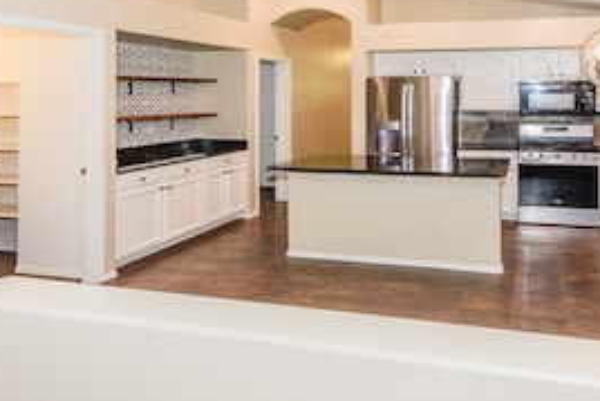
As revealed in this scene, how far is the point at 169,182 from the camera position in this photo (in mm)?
6131

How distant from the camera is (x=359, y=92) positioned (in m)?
7.47

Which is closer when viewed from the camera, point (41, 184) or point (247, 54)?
point (41, 184)

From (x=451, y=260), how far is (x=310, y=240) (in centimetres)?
127

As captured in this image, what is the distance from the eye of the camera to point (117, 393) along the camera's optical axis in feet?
5.63

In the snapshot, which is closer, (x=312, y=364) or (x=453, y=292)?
(x=312, y=364)

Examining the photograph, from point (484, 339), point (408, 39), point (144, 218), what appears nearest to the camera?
point (484, 339)

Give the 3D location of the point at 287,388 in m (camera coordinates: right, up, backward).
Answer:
(-0.02, -0.41, -1.51)

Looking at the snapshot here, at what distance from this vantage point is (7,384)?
184cm

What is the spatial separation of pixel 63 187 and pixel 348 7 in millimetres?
3936

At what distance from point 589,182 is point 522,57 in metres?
1.64

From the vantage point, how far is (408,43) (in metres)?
7.21

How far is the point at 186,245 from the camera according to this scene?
6440 mm

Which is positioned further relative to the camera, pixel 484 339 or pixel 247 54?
pixel 247 54

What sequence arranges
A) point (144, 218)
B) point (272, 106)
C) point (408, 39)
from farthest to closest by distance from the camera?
point (272, 106) → point (408, 39) → point (144, 218)

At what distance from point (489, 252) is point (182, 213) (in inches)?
117

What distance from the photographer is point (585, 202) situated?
673cm

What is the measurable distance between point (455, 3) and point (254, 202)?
11.7ft

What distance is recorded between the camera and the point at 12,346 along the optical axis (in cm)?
182

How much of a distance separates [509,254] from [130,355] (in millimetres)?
4706

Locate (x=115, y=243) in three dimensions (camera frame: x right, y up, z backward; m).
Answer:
(-1.47, -0.30, -5.34)

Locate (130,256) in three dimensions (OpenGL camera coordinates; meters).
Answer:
(-1.43, -0.44, -5.68)

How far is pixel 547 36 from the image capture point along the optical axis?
22.0 ft
